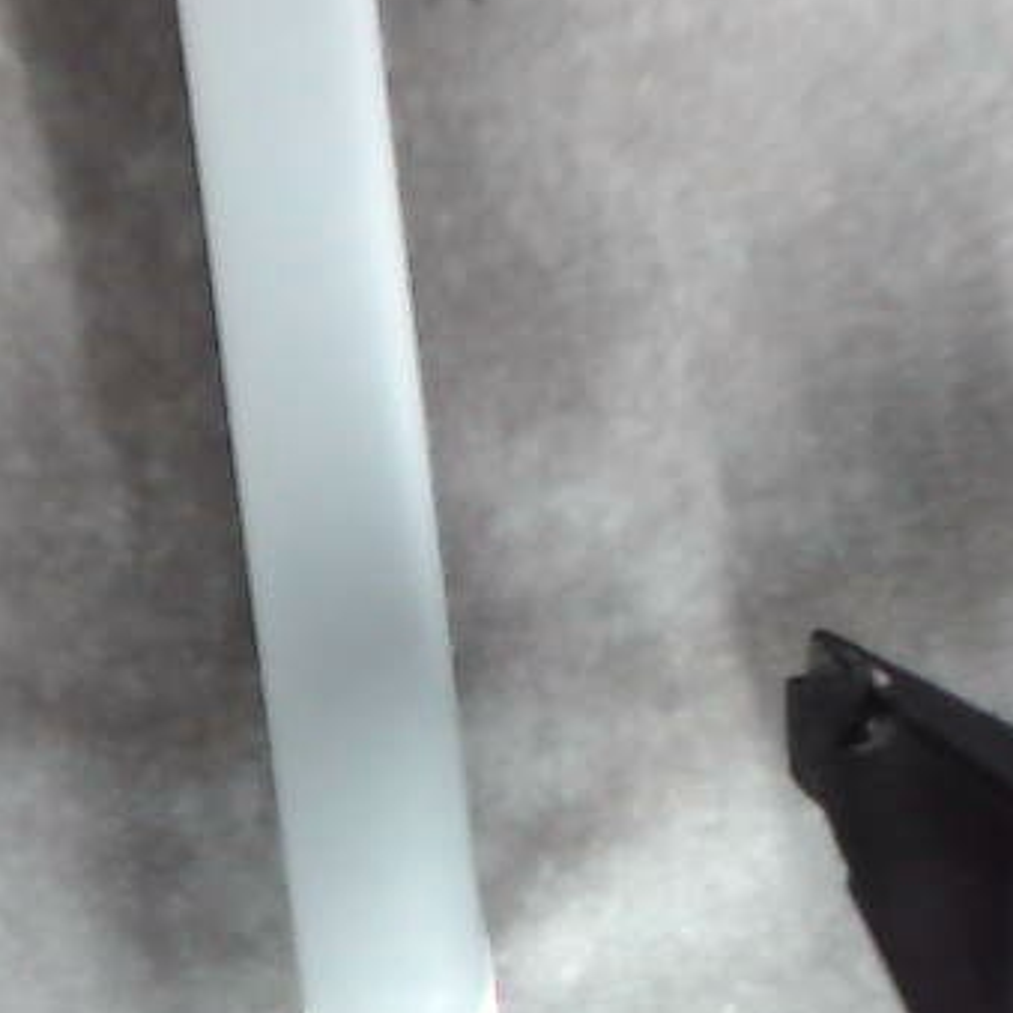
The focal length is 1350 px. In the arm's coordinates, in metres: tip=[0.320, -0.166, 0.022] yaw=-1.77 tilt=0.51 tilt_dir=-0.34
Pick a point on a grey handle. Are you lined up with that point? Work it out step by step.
Grey handle: pixel (309, 437)
Where the gripper would land: (344, 682)
Gap right in the picture ≈ -0.005 m
Gap up in the picture ≈ 0.023 m
Picture right, in the arm's axes = (cos(yaw), sin(yaw)) = (cos(-1.77), sin(-1.77)) = (-0.198, -0.980)
Picture up, in the arm's axes = (-sin(yaw), cos(yaw)) = (0.980, -0.198)
Move = gap right · picture right + gap up · picture up = -0.005 · (-0.198, -0.980) + 0.023 · (0.980, -0.198) = (0.024, 0.000) m
Goal = tip + move = (0.320, -0.166) + (0.024, 0.000) = (0.344, -0.166) m
Distance to move = √(0.024² + 0.000²) = 0.024 m
Lined up (within 0.02 m)? 0.024 ≥ 0.02, so no
